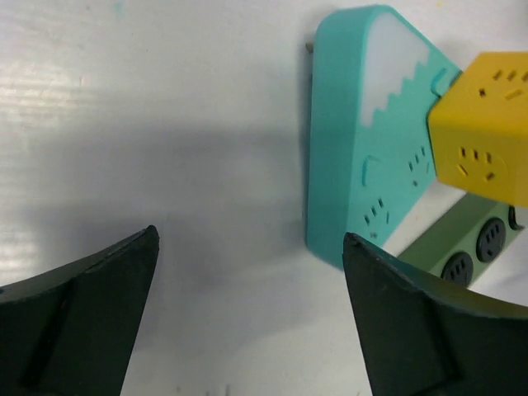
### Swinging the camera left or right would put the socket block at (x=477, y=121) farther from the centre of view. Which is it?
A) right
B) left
B)

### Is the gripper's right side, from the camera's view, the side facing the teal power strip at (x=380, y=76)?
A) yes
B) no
A)

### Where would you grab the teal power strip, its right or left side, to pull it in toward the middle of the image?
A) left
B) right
A)

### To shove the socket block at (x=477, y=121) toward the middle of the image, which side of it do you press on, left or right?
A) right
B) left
A)

